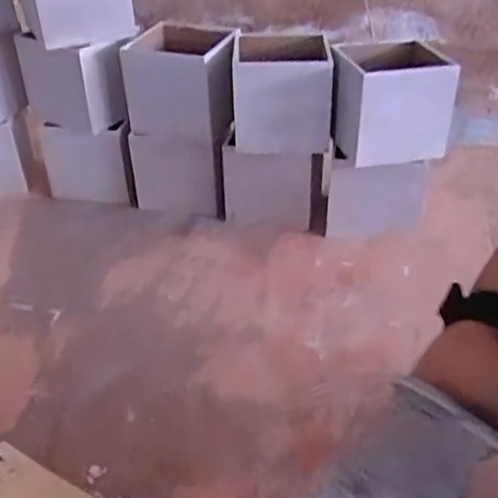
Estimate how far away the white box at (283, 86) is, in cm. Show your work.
Opposite edges: (282, 34), (282, 153)
Physical size ≈ 14.4 cm
Size in pixels = 153 - 34 = 119 px
Focal length ≈ 660 px
Distance = focal length · physical size / size in pixels = 660 · 14.4 / 119 = 79.9 cm
